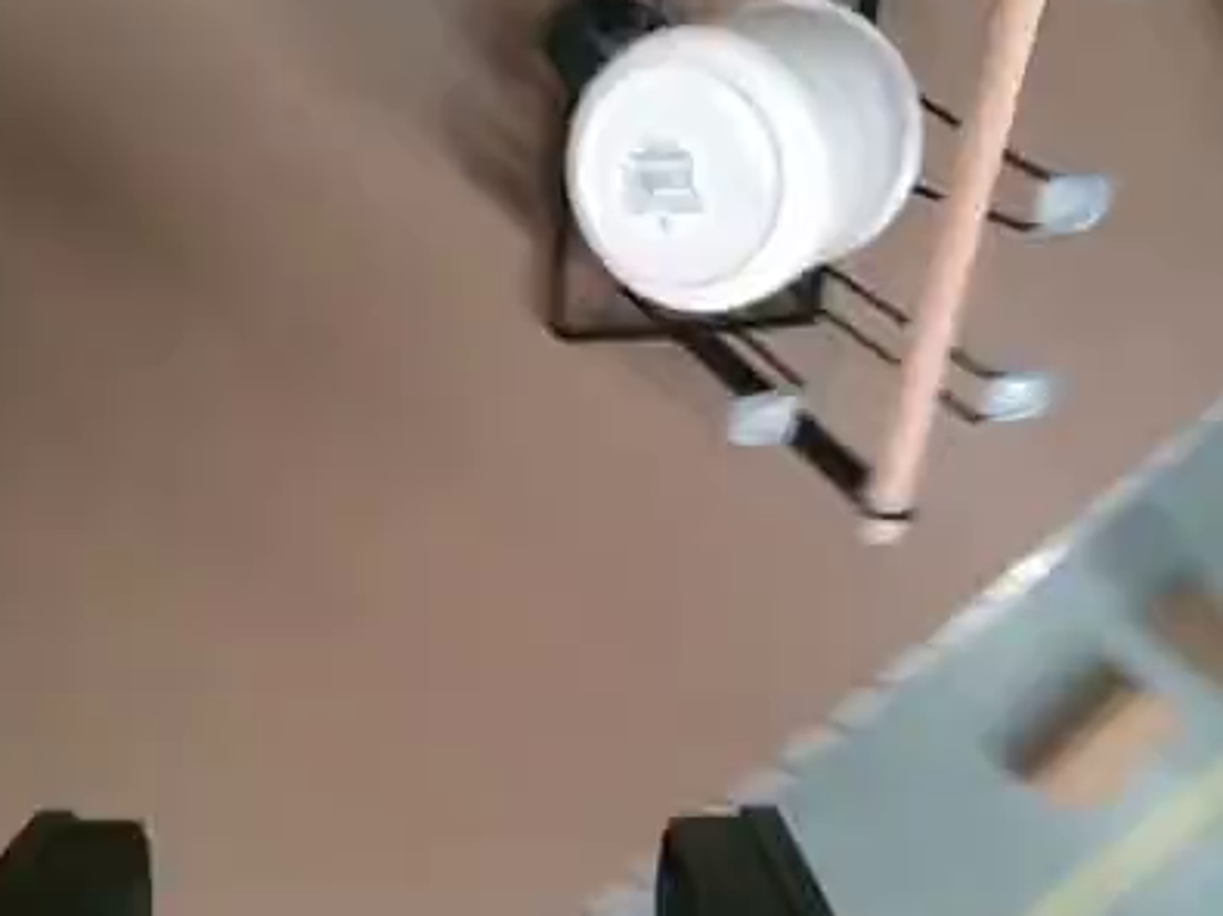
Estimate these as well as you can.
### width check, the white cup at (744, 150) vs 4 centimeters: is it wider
yes

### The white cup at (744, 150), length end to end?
about 12.7 centimeters

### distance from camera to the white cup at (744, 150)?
about 35.6 centimeters

